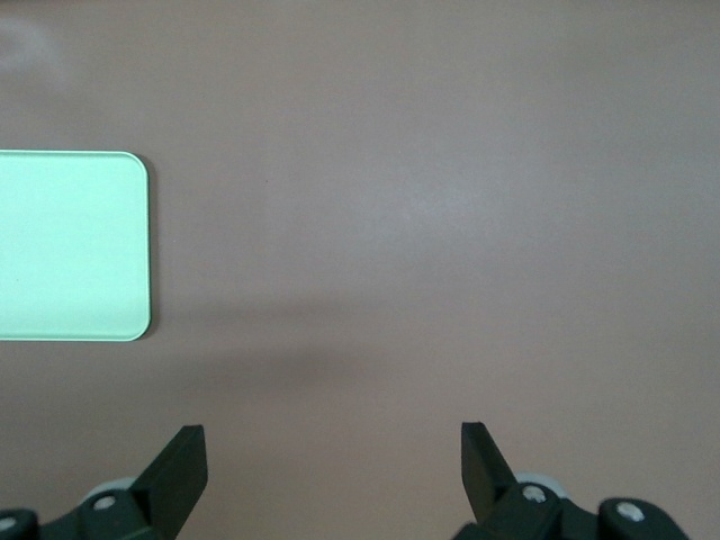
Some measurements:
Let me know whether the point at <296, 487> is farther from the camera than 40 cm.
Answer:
yes
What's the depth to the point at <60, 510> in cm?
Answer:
63.2 cm
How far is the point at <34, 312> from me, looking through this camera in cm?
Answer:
61.4 cm
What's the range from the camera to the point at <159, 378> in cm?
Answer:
62.3 cm
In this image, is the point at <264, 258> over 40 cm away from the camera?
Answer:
yes
